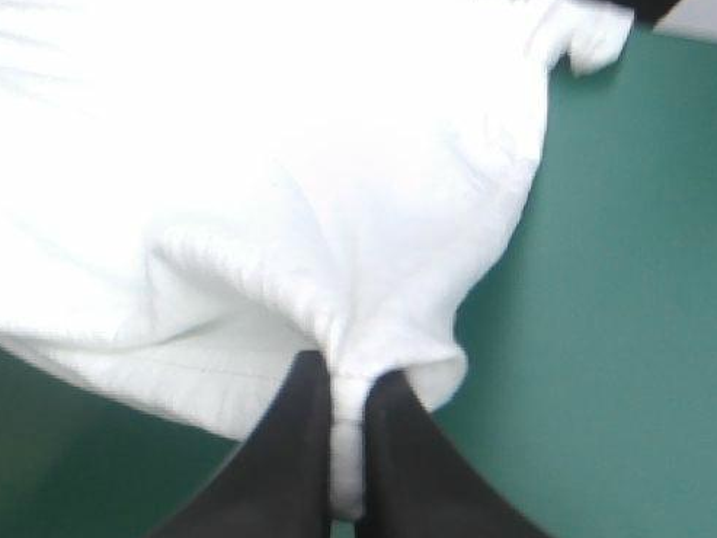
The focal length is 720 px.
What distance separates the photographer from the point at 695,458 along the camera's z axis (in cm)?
34.5

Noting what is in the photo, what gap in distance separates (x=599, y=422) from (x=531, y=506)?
52 millimetres

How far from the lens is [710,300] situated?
37.2cm

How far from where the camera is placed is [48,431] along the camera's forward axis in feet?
1.286

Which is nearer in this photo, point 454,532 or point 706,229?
point 454,532

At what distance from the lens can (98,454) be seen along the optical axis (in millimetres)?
383

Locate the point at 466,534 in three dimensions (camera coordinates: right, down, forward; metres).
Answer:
(0.010, 0.025, 0.072)

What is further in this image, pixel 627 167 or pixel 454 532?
pixel 627 167

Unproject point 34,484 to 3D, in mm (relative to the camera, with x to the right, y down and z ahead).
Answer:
(-169, 112, 382)

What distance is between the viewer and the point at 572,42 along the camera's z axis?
0.419 meters

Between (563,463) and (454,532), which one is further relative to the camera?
(563,463)

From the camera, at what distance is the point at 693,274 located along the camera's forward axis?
0.378 meters

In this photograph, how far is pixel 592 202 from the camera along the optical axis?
15.80 inches

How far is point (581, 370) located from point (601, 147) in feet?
0.432

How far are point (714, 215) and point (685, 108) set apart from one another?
70 mm

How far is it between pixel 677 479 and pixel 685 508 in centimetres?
1.2

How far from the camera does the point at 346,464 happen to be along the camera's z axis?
0.350 feet

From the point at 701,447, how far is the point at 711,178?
0.476 ft

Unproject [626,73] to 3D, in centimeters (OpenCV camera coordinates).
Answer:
(16.0, -11.7, 43.0)

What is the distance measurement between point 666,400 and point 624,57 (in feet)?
0.673

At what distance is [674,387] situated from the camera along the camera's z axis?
358 mm
